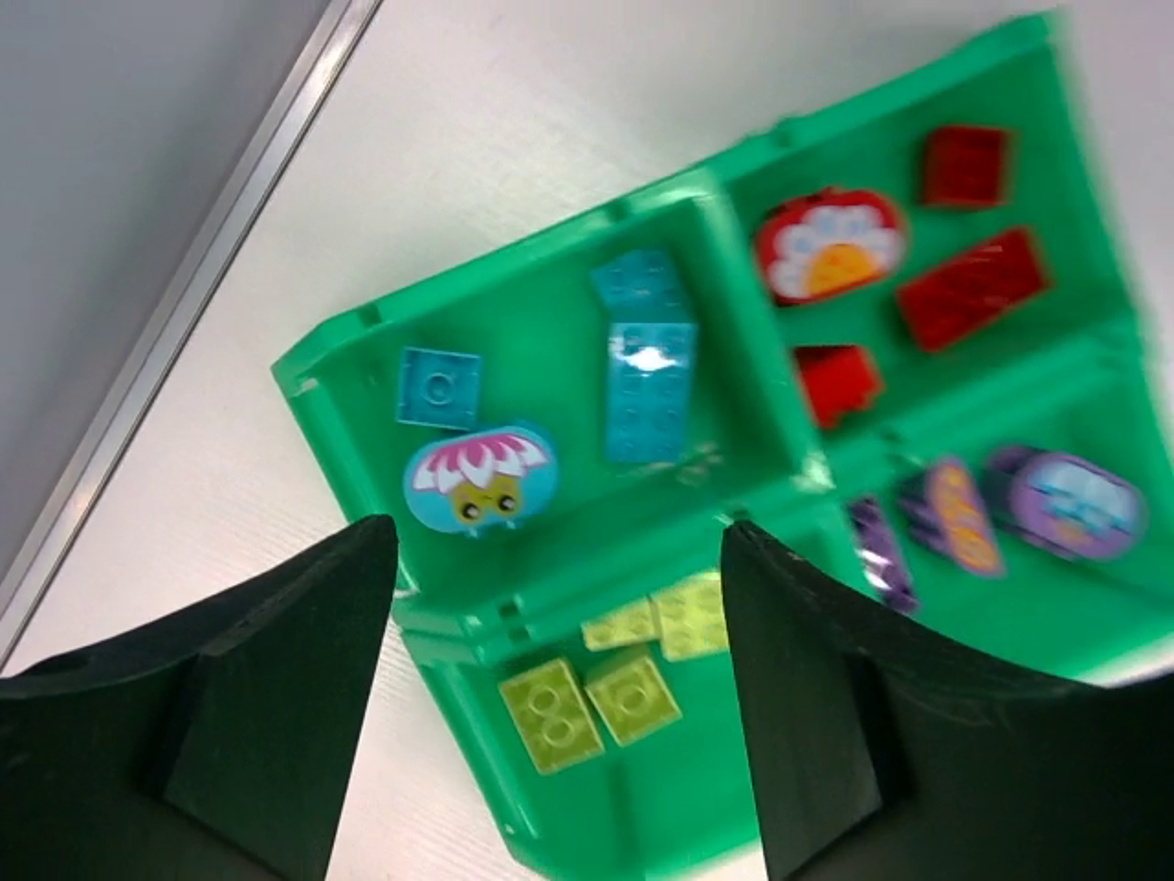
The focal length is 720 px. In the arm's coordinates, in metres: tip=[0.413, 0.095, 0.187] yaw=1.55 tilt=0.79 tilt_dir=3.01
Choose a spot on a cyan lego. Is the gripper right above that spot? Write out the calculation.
Cyan lego: pixel (437, 380)
Going straight down, the gripper lands at: (526, 458)
Gap right in the image ≈ -0.036 m
Gap up in the image ≈ 0.030 m
Image right, in the arm's axes = (cos(yaw), sin(yaw)) = (cos(1.55), sin(1.55)) = (0.021, 1.000)
Image up, in the arm's axes = (-sin(yaw), cos(yaw)) = (-1.000, 0.021)
Move = gap right * image right + gap up * image up = -0.036 * (0.021, 1.000) + 0.030 * (-1.000, 0.021) = (-0.031, -0.035) m
Target = tip + move = (0.413, 0.095) + (-0.031, -0.035) = (0.382, 0.060) m
Distance to move = sqrt((-0.031)^2 + (-0.035)^2) = 0.047 m
Lined up (within 0.02 m)? 0.047 >= 0.02, so no
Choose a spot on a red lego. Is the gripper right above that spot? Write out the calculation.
Red lego: pixel (947, 303)
Going straight down, the gripper lands at: (526, 458)
Gap right in the image ≈ 0.180 m
Gap up in the image ≈ 0.065 m
Image right, in the arm's axes = (cos(yaw), sin(yaw)) = (cos(1.55), sin(1.55)) = (0.021, 1.000)
Image up, in the arm's axes = (-sin(yaw), cos(yaw)) = (-1.000, 0.021)
Move = gap right * image right + gap up * image up = 0.180 * (0.021, 1.000) + 0.065 * (-1.000, 0.021) = (-0.061, 0.181) m
Target = tip + move = (0.413, 0.095) + (-0.061, 0.181) = (0.352, 0.276) m
Distance to move = sqrt((-0.061)^2 + 0.181^2) = 0.191 m
Lined up (within 0.02 m)? 0.191 >= 0.02, so no
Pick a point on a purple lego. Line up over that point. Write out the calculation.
Purple lego: pixel (886, 569)
Going straight down, the gripper lands at: (526, 458)
Gap right in the image ≈ 0.160 m
Gap up in the image ≈ -0.052 m
Image right, in the arm's axes = (cos(yaw), sin(yaw)) = (cos(1.55), sin(1.55)) = (0.021, 1.000)
Image up, in the arm's axes = (-sin(yaw), cos(yaw)) = (-1.000, 0.021)
Move = gap right * image right + gap up * image up = 0.160 * (0.021, 1.000) + (-0.052) * (-1.000, 0.021) = (0.055, 0.159) m
Target = tip + move = (0.413, 0.095) + (0.055, 0.159) = (0.468, 0.254) m
Distance to move = sqrt(0.055^2 + 0.159^2) = 0.168 m
Lined up before moving (within 0.02 m)? 0.168 >= 0.02, so no
